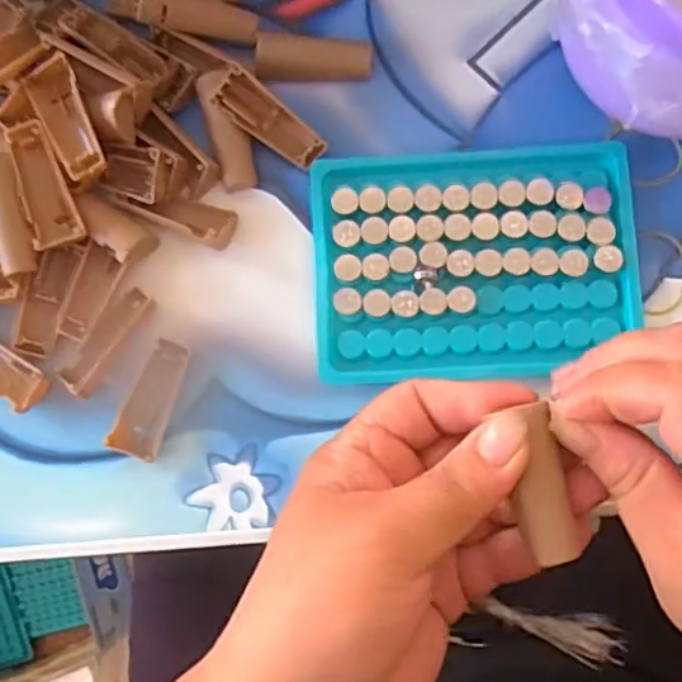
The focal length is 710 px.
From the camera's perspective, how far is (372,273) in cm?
29.4

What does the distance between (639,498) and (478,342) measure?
10.0 centimetres

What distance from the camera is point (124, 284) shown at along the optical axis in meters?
0.302

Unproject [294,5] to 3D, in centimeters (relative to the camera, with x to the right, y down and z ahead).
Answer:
(-2.1, -15.0, 32.0)

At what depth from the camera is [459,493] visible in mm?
214

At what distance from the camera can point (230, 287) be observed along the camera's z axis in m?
0.307

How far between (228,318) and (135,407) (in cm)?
5.4

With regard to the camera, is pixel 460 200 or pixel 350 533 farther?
pixel 460 200

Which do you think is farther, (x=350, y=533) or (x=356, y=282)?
(x=356, y=282)

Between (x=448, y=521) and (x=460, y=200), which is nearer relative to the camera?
(x=448, y=521)

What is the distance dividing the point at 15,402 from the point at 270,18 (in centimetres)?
20.1

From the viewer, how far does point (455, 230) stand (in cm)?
29.4

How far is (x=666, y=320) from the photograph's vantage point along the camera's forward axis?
29.8 cm

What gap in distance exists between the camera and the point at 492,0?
316mm

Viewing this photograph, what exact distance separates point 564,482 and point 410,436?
0.171 ft

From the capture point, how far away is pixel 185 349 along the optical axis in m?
0.300

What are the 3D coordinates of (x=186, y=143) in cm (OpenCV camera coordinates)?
(-6.5, -8.3, 29.9)

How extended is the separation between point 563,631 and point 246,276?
0.185 m

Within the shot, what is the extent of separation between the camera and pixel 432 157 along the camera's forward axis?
0.305m

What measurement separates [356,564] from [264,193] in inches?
6.73

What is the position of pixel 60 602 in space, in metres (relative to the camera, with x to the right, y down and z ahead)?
(-0.315, 0.293, 0.799)
